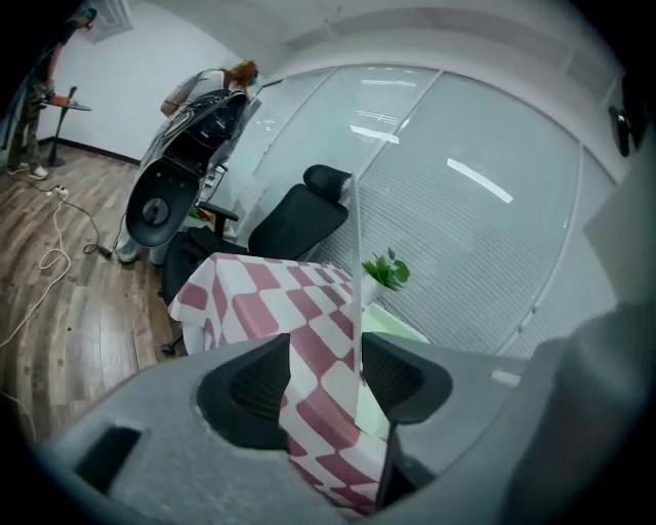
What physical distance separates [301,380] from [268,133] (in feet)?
6.580

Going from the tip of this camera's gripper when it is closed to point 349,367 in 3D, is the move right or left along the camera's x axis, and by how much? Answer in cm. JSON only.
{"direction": "right", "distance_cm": 2.7}

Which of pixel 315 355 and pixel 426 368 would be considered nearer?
pixel 426 368

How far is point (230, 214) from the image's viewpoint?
839 millimetres

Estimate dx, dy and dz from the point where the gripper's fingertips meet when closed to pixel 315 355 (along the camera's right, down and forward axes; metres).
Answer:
(-0.029, 0.096, 0.109)

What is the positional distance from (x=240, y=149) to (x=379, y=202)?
2.039m

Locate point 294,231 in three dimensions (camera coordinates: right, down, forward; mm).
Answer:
(-168, -143, 755)

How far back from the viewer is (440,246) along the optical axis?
1.974 feet

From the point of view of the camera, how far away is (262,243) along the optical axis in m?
0.846

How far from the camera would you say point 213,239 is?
0.762m

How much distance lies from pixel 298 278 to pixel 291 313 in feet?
0.489

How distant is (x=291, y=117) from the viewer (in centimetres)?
117.9

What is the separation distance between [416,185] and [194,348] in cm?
101.8

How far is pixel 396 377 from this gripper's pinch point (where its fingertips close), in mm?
57

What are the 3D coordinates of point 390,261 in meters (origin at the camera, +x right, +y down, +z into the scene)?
(0.230, 0.008, 0.555)

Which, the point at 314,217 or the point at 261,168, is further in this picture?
the point at 261,168

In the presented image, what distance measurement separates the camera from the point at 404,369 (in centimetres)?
5.4

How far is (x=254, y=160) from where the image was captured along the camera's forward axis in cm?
136.7

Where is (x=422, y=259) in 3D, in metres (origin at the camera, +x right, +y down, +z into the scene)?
(0.427, 0.000, 0.637)

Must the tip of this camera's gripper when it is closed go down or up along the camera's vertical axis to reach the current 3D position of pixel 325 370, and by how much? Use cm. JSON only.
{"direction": "down", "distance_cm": 11.2}

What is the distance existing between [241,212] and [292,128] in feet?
2.979

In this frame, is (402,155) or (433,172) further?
(402,155)

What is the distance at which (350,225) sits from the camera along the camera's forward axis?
0.824m

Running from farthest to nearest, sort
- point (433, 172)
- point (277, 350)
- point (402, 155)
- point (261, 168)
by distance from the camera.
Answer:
1. point (261, 168)
2. point (402, 155)
3. point (433, 172)
4. point (277, 350)

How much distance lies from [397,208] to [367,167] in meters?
0.299

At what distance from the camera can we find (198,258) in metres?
0.597

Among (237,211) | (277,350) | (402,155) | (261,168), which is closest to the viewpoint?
(277,350)
